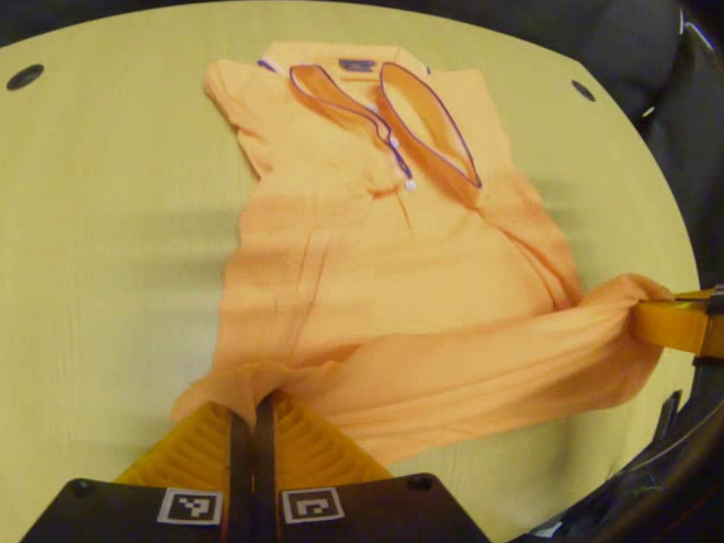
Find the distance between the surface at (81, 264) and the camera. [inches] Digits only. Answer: 7.5
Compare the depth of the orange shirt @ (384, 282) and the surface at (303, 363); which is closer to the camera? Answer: surface at (303, 363)
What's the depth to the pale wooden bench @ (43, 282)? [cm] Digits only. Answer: 17.8
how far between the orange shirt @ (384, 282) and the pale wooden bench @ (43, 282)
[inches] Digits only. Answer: 9.9
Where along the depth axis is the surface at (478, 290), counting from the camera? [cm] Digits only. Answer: 25.7
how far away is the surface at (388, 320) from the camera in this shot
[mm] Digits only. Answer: 233
